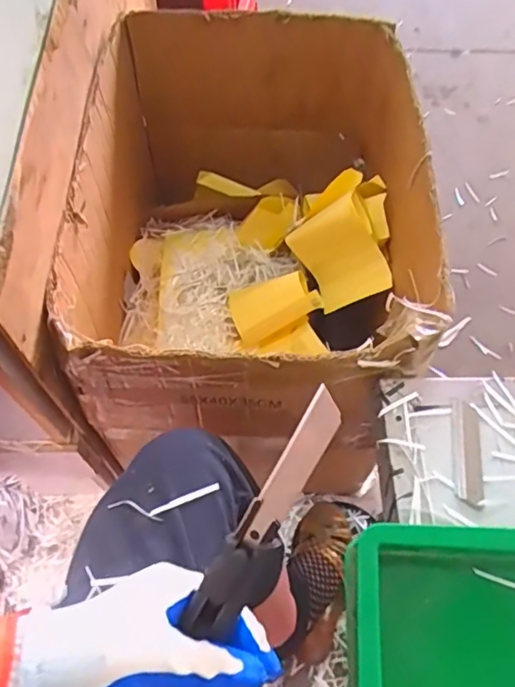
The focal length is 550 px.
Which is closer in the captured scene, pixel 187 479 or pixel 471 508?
pixel 187 479

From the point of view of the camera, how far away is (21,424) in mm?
688

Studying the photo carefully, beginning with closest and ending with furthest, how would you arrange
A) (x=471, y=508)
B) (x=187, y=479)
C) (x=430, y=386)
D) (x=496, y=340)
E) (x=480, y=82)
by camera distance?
(x=187, y=479)
(x=471, y=508)
(x=430, y=386)
(x=496, y=340)
(x=480, y=82)

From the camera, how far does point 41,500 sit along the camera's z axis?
3.309ft

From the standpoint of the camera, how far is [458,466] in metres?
0.53

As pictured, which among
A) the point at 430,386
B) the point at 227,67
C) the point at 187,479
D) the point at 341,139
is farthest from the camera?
the point at 341,139

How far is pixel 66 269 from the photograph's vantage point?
1.986 feet

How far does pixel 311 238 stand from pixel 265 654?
23.85 inches

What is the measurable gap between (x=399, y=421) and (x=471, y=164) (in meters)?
1.16

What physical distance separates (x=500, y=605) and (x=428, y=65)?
1584 mm

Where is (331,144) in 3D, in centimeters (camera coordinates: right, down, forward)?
(13.4, -36.0, 100.5)

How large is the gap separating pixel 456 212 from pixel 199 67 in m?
0.77

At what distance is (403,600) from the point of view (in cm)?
45.4

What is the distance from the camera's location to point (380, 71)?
0.78m

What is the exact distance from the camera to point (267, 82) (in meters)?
0.92

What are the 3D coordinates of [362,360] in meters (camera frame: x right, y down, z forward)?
(0.103, 0.017, 0.543)

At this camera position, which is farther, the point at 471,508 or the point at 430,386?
the point at 430,386

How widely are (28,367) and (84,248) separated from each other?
0.585ft

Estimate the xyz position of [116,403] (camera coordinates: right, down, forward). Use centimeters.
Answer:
(-16.7, 7.2, 65.7)

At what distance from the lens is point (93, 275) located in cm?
68.6

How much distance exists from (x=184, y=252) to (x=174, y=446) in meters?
0.49

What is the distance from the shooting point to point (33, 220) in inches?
20.82
